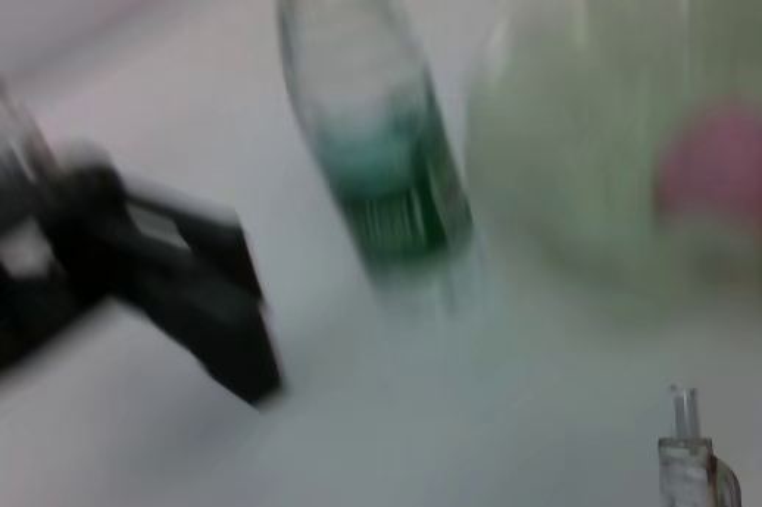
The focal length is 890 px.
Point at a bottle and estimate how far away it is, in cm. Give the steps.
Position in the image: (358, 80)
Edges: (309, 144), (437, 105)
Apparent span = √((437 − 309)² + (144 − 105)²) = 134 px
Physical span ≈ 5.7 cm
Distance from the camera = focal length × physical span / apparent span = 890 × 5.7 / 134 = 37.9 cm
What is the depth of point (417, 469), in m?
0.397
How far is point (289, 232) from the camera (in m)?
0.544
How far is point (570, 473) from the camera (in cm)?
37.4
